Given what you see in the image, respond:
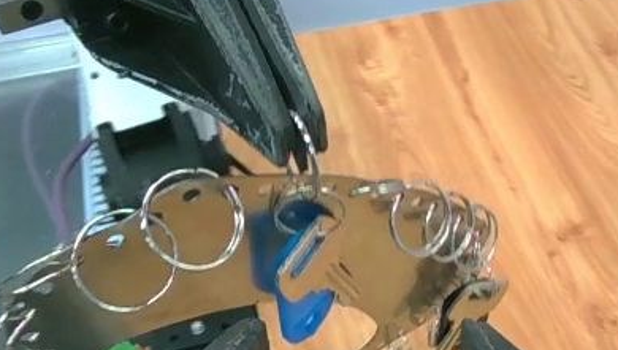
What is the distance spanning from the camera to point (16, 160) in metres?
0.673

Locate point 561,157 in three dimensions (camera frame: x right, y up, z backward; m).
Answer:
(0.242, 0.017, -0.638)

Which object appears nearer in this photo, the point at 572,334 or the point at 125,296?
the point at 125,296

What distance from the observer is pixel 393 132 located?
26.37 inches

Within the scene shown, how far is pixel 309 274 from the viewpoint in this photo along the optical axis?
0.178 m

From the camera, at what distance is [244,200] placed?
0.542 ft

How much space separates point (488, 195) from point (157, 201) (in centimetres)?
49.7

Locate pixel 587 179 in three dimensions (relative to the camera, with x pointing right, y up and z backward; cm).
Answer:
(26.1, -0.4, -61.9)

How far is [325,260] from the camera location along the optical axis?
0.180 meters

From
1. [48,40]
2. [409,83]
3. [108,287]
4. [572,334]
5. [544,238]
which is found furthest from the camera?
[48,40]

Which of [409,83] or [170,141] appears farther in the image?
[409,83]

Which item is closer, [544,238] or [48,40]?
[544,238]

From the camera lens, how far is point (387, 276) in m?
0.193

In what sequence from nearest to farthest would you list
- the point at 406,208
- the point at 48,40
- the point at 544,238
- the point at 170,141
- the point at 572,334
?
the point at 406,208, the point at 170,141, the point at 572,334, the point at 544,238, the point at 48,40

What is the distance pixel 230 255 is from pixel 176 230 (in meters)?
0.015

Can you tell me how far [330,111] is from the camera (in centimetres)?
69.1

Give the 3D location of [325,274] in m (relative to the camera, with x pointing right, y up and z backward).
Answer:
(0.005, -0.027, -0.181)

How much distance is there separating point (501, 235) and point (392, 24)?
0.296m

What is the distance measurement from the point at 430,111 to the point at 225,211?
1.783 ft

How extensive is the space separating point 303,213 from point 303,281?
0.019 m

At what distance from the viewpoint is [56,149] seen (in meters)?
0.678

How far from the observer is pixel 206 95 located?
175mm

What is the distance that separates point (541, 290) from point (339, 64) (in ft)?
1.066
